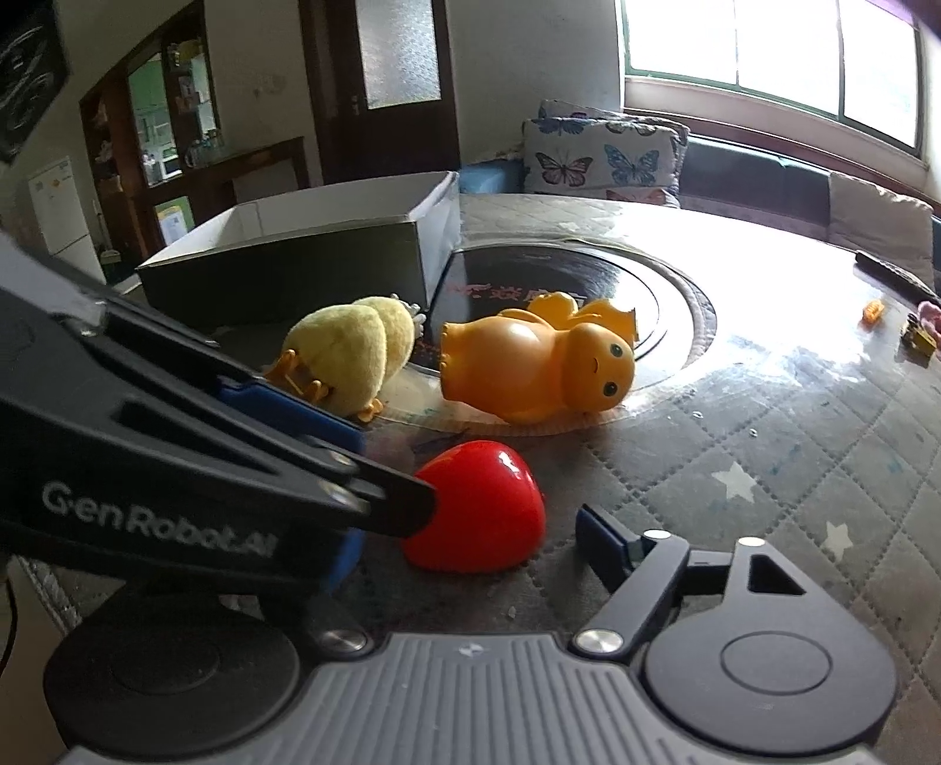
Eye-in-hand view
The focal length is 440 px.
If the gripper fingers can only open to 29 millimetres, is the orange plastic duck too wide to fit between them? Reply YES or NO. YES
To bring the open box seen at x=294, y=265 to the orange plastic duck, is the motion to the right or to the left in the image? right
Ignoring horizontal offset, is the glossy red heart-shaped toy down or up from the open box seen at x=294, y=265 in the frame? down
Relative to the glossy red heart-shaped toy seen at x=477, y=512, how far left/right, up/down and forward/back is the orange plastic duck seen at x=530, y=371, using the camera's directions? 24 millimetres right, 52 millimetres up and 48 millimetres forward
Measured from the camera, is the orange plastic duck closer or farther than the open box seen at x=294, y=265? closer
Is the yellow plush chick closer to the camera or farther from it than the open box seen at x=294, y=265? closer
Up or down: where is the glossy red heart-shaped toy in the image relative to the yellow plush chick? down
